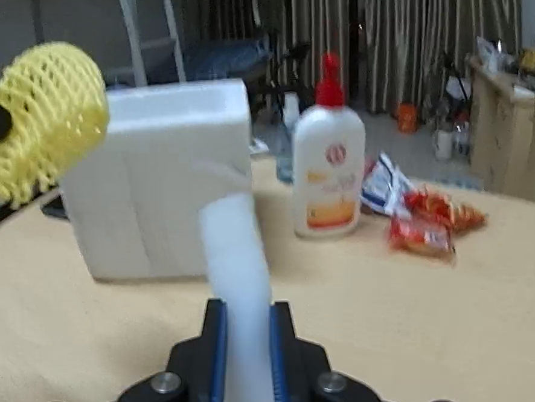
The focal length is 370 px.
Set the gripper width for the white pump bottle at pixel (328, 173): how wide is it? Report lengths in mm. 77 millimetres
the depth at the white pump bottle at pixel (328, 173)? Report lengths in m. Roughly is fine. 0.37 metres
